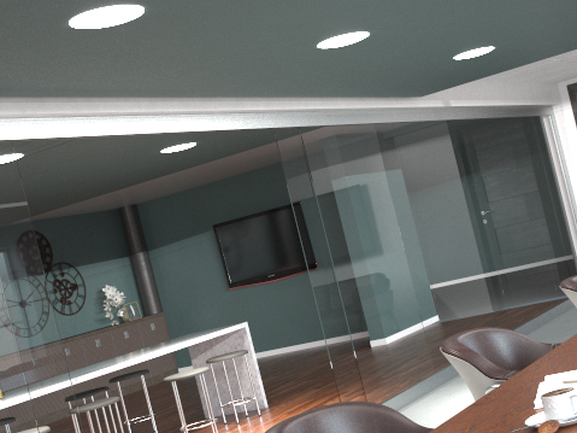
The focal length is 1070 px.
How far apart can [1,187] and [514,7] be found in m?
2.50

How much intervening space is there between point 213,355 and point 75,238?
4915 millimetres

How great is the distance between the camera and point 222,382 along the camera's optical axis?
8.71m

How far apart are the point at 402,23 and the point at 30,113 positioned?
1.68 m

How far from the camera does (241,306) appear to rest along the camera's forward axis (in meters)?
13.2

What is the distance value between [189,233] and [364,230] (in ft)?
22.3

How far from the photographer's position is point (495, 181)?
9056 millimetres

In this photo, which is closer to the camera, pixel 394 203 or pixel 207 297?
pixel 394 203

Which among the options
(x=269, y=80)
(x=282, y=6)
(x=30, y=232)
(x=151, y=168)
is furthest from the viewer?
(x=151, y=168)

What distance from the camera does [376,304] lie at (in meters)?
6.88

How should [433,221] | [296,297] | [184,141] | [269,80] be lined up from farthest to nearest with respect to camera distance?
[296,297]
[433,221]
[184,141]
[269,80]

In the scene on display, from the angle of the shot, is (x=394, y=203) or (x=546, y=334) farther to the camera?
(x=546, y=334)

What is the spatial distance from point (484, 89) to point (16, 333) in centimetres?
561

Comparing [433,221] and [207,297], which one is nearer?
[433,221]

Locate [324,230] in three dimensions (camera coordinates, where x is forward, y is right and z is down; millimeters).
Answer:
(6566, 224, 89)

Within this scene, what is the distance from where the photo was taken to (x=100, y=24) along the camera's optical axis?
3.62 meters

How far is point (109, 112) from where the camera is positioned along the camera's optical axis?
5056 millimetres

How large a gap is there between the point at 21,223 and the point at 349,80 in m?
2.33

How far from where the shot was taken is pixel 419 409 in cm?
662

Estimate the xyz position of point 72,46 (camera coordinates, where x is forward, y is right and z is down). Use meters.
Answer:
(3.89, -0.76, -0.60)

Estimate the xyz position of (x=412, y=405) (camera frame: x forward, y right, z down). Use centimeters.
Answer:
(682, 80, 122)

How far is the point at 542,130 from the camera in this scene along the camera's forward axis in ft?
34.1

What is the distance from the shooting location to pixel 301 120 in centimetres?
659
